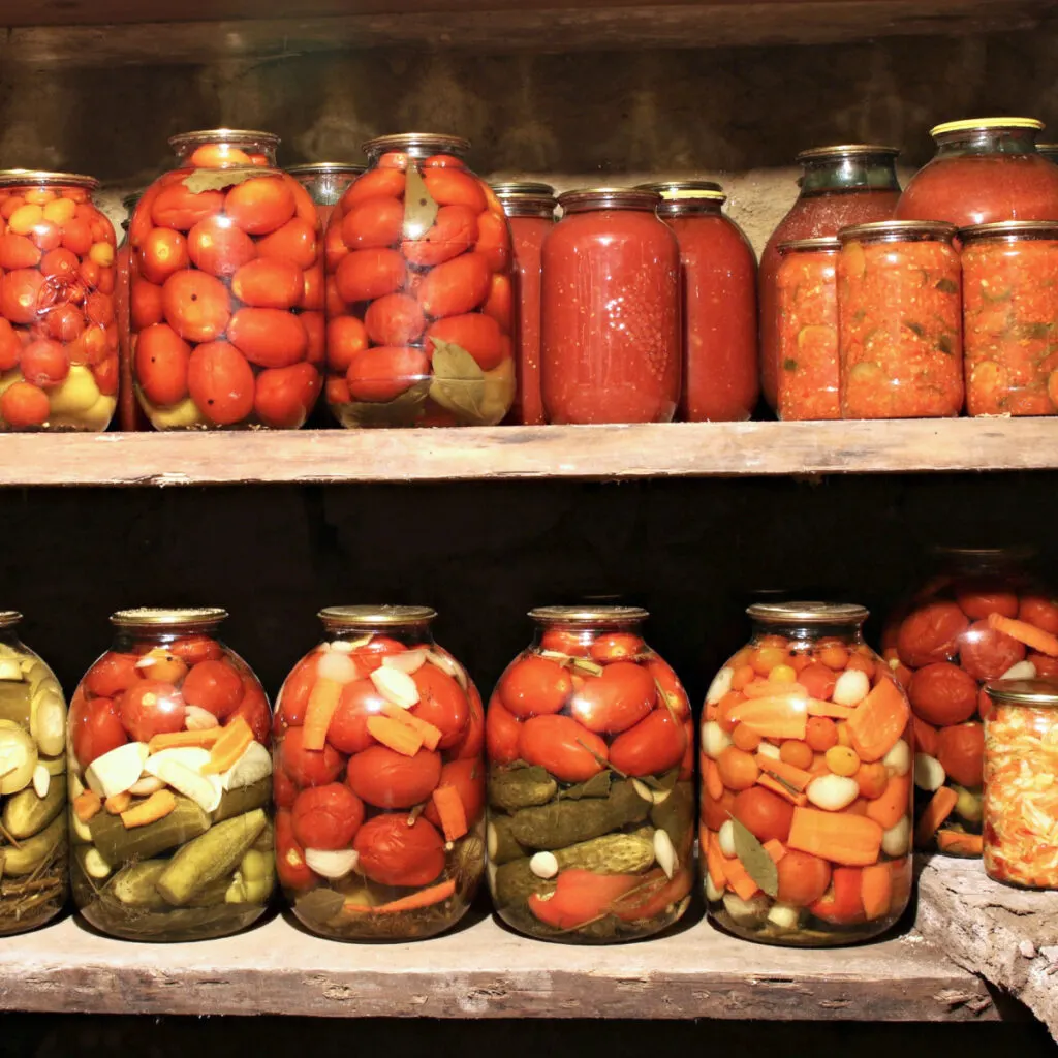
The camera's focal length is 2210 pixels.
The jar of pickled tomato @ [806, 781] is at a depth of 153.6 cm.
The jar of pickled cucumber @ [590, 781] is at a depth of 154.7 cm.
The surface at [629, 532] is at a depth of 190.0 cm.
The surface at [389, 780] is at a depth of 153.6 cm.
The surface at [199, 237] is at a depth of 155.6 cm.
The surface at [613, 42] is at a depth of 185.5 cm.
